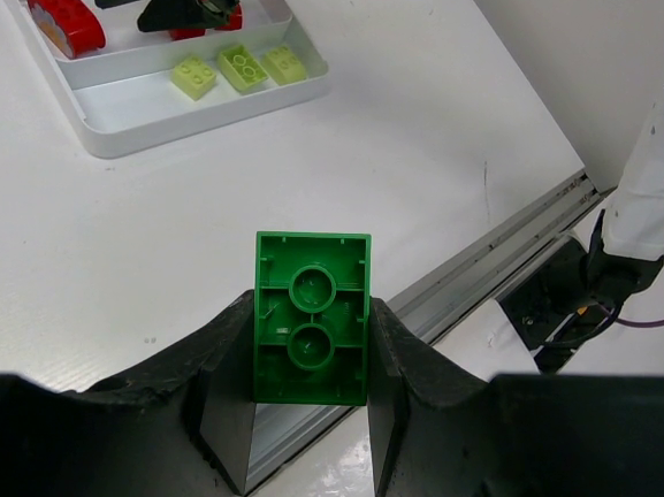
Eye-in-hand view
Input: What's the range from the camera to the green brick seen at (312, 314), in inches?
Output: approximately 5.0in
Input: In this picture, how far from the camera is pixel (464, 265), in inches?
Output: approximately 22.2in
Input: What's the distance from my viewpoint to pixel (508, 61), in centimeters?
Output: approximately 74.8cm
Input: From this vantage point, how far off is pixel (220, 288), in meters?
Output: approximately 0.413m
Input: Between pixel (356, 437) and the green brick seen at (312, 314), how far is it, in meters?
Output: approximately 0.328m
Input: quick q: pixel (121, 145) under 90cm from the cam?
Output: yes
